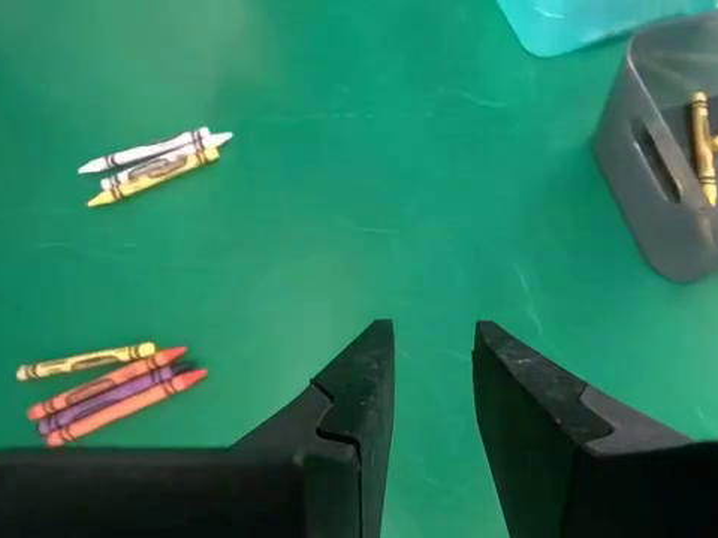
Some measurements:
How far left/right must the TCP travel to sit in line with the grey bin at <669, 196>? That's 14.0cm right.
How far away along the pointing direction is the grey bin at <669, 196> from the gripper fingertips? I'd say 16.7cm.
